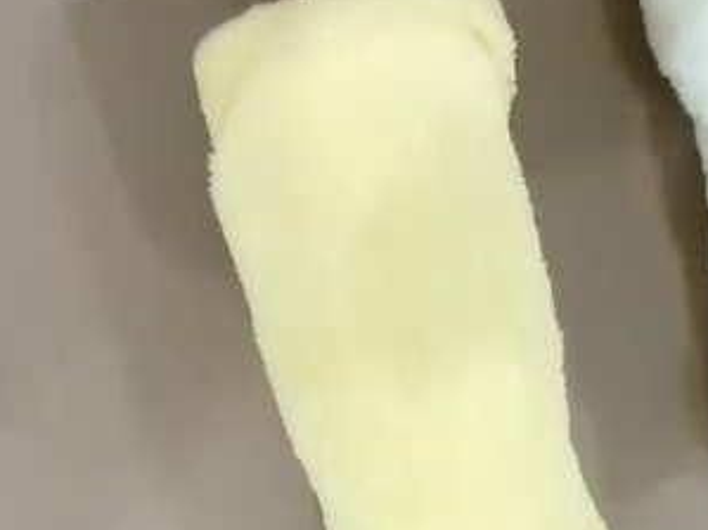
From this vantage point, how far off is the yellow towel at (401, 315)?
It's about 0.196 meters away.

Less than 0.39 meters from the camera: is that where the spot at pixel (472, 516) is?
yes

